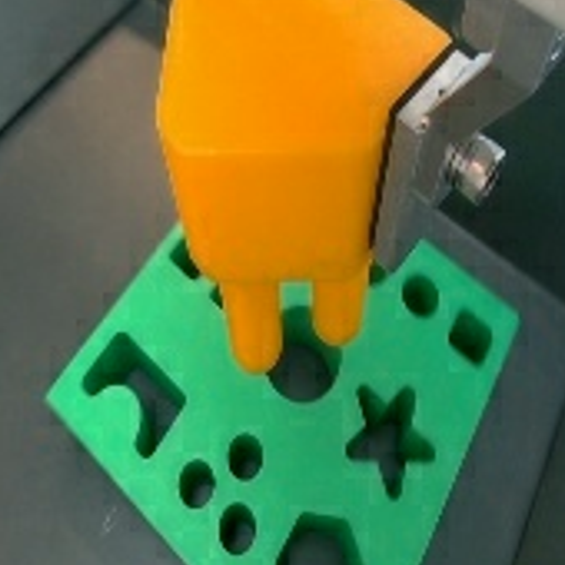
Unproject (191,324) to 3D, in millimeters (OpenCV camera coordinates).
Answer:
(-62, 21, 357)

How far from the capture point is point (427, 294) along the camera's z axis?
0.385 metres

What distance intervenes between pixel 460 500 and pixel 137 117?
0.367 metres

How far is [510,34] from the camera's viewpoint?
90 mm

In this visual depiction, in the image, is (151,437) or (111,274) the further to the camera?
(111,274)

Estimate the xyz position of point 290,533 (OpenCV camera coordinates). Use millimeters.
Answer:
(5, 112, 316)

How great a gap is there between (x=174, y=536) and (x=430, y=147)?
0.258 metres

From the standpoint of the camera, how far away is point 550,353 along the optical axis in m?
0.410

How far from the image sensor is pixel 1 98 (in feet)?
1.528

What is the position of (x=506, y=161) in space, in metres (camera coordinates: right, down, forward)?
(0.175, -0.071, 0.400)

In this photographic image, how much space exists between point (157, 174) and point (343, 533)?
0.904 ft

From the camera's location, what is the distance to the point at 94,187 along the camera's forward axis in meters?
0.453

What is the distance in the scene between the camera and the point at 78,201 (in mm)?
448

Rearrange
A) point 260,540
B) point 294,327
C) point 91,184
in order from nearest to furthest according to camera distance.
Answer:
point 260,540, point 294,327, point 91,184

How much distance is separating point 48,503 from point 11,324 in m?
0.112

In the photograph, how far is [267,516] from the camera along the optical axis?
314 mm

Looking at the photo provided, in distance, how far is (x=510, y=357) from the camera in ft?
1.339

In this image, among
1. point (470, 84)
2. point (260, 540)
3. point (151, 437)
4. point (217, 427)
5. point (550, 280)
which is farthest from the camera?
point (550, 280)

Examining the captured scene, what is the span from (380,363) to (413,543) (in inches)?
3.35

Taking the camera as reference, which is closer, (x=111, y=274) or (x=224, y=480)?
(x=224, y=480)

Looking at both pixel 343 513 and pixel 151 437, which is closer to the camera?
pixel 343 513

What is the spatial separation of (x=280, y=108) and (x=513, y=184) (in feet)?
1.138

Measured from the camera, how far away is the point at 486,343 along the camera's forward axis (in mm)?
366
